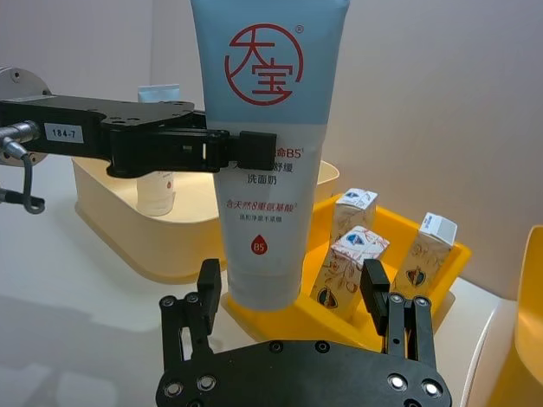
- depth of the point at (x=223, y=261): 15.7in
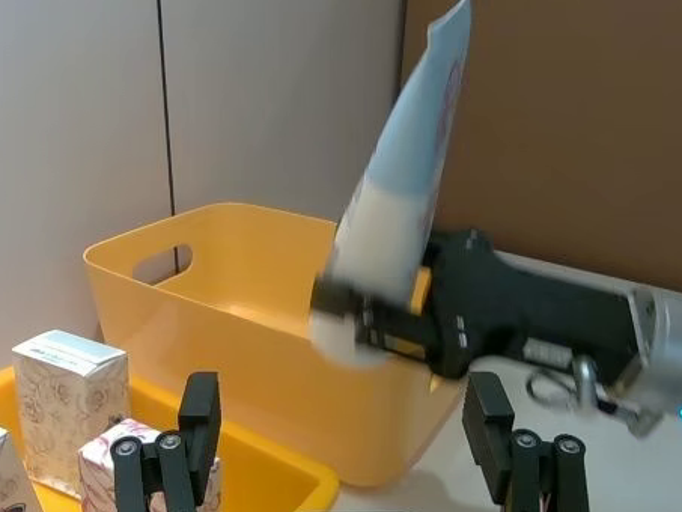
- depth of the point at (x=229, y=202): 25.5in
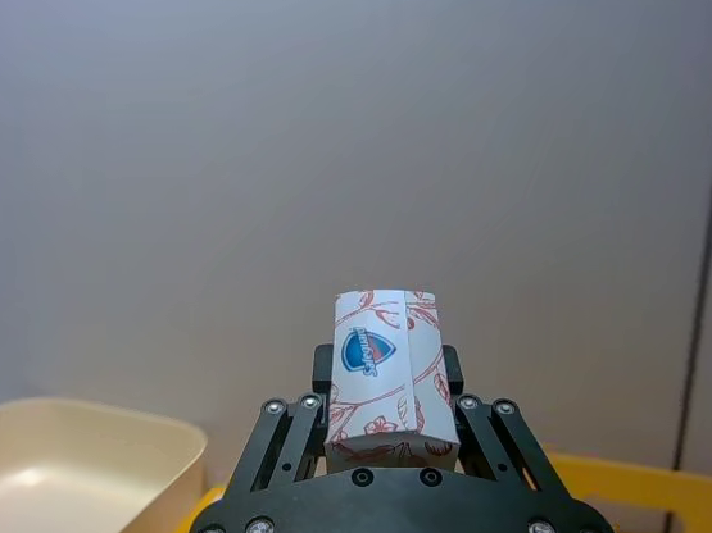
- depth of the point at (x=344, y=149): 16.0in
